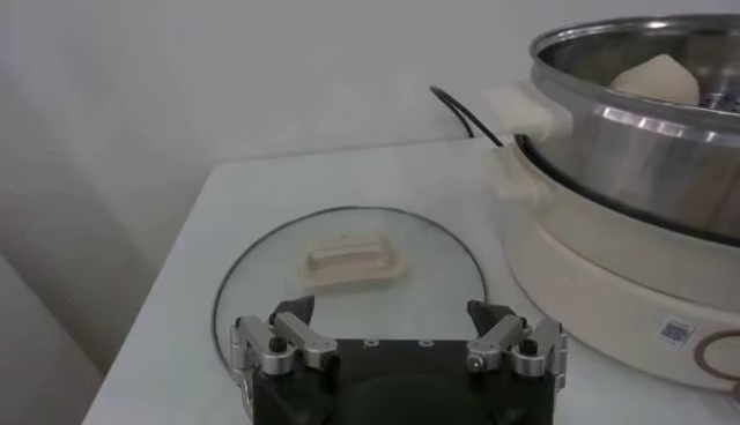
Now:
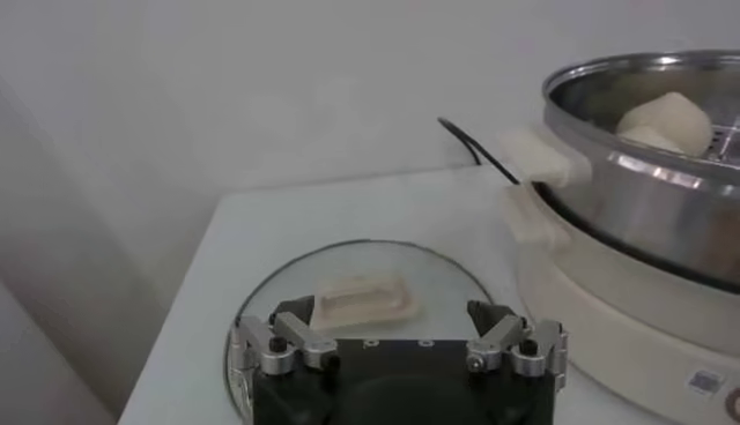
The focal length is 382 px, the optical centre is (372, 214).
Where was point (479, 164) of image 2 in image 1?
[472, 136]
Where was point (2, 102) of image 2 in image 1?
out of view
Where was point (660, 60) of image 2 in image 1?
[650, 24]
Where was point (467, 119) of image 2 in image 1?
[459, 89]
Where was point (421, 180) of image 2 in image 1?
[412, 150]
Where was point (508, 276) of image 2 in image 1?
[494, 241]
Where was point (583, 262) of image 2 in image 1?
[566, 219]
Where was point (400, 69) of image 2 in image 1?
[392, 35]
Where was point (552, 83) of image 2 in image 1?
[540, 44]
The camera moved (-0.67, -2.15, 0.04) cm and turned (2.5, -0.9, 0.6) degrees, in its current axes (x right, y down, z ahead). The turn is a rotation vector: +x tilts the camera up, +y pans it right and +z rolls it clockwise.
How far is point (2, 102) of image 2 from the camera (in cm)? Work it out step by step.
In image 1: out of view, so can't triangulate
Depth: about 52.0 cm
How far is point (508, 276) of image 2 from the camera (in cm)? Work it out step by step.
In image 1: (494, 241)
Lens distortion: small
Corrected for the turn = (494, 241) rotated by (-2.5, 0.9, -0.6) degrees = (502, 257)
Parallax in y = 257 - 276 = -19 px
Pixels from centre = 257 - 214 = 43 px
Depth = (focal length * move down - pixels from centre * move ahead) / parallax = (382 * (-2.15) - 43 * 0.04) / (-19) = (-821.3 - 1.72) / (-19) = -823.02 / (-19) = 43.3 cm
